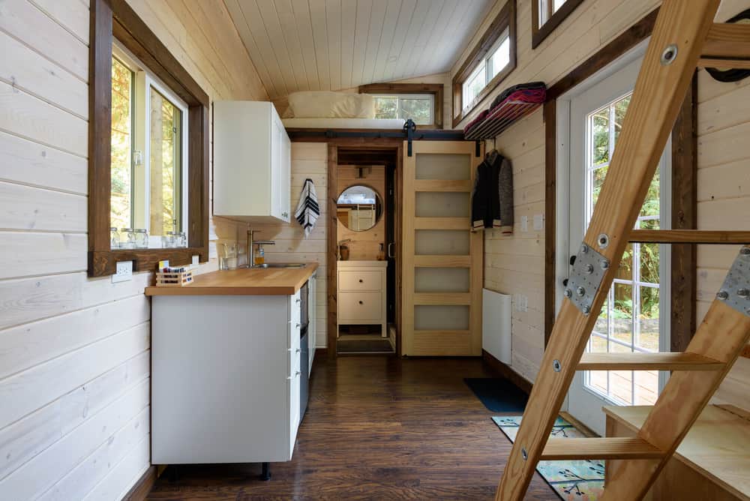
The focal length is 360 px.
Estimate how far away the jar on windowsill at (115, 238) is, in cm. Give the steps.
Edge pixels: (114, 227), (115, 249)
True span ~ 8.9 cm
Span in the image = sqrt((115 - 114)**2 + (249 - 227)**2) = 22 px
Depth = focal length * true span / span in the image = 360 * 8.9 / 22 = 145.6 cm
